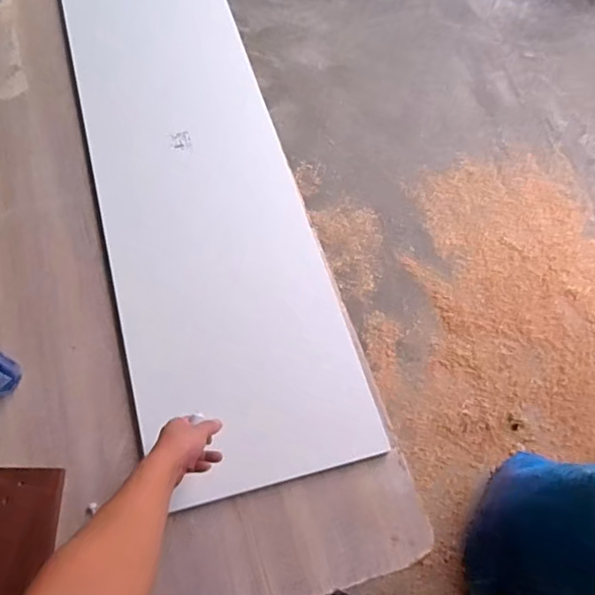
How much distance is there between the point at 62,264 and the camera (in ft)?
3.11

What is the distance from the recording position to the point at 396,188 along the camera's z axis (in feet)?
6.45

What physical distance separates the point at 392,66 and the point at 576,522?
1.94 meters

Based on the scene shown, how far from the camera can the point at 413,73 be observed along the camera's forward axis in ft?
7.61

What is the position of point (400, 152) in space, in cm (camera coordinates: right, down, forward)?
(39.7, -56.1, 207.0)

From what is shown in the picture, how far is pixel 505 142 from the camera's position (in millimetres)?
2111

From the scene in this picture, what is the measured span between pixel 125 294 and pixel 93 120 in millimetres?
456

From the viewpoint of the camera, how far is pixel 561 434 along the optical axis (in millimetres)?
1565

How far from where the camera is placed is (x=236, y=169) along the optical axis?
1.06m

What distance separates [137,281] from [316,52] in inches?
72.03

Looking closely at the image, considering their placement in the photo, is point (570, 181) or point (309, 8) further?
point (309, 8)

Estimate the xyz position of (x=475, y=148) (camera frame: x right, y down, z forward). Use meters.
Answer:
(0.684, -0.571, 2.088)

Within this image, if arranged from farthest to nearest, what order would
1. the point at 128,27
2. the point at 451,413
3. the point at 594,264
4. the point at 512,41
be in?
1. the point at 512,41
2. the point at 594,264
3. the point at 451,413
4. the point at 128,27

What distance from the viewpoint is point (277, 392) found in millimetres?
848

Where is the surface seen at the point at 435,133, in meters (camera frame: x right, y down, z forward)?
(0.545, -0.653, 2.142)

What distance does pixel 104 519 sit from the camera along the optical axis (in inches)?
17.32

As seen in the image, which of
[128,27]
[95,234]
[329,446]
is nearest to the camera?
[329,446]

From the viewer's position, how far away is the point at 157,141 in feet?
3.57

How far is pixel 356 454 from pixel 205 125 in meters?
0.76

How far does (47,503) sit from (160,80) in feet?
3.08

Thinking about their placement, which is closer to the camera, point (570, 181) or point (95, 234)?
point (95, 234)

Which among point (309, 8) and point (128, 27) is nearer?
point (128, 27)

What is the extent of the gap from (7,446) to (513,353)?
146.1cm
